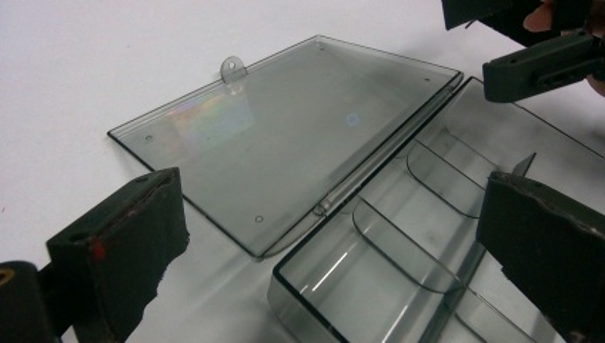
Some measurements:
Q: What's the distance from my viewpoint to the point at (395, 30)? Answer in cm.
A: 30.8 centimeters
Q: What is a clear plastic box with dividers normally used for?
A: It is used for storing and sorting small items in separate compartments.
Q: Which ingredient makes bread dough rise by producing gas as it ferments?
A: Yeast
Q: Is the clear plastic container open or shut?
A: Open
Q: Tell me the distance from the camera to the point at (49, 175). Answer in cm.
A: 15.6 centimeters
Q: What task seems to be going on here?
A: A gripper seems to be reaching toward a clear plastic box, perhaps to handle or close it.
